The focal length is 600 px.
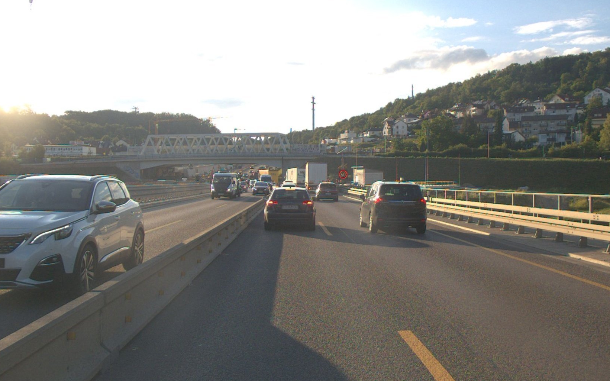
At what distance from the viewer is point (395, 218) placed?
18.5m

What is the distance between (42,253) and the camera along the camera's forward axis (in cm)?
809

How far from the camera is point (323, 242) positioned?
15.8 meters

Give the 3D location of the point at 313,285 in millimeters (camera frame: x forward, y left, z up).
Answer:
(9198, -132, -1389)

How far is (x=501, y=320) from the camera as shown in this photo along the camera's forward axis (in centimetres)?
687

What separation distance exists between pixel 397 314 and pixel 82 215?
4.63m

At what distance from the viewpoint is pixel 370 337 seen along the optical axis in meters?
6.16

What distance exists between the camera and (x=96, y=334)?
4.81 meters

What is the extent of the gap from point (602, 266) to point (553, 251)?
2624mm

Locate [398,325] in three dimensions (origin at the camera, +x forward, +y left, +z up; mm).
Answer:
(6592, -1024, -1406)

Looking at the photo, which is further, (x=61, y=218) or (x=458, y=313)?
(x=61, y=218)

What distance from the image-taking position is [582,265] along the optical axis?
1194 centimetres

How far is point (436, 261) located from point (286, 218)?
734 cm

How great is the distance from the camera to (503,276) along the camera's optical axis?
10368 mm

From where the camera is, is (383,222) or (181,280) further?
(383,222)

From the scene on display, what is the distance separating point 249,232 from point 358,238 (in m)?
3.60

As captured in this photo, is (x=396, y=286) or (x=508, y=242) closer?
(x=396, y=286)

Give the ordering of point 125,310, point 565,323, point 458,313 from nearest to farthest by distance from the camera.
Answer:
point 125,310 < point 565,323 < point 458,313

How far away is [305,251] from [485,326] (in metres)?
7.37

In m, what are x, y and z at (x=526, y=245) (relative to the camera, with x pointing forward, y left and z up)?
(15.77, -5.80, -1.39)

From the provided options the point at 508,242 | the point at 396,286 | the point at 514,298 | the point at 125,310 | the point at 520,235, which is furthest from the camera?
the point at 520,235

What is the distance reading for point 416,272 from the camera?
10.5m

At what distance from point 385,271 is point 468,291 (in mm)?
2227
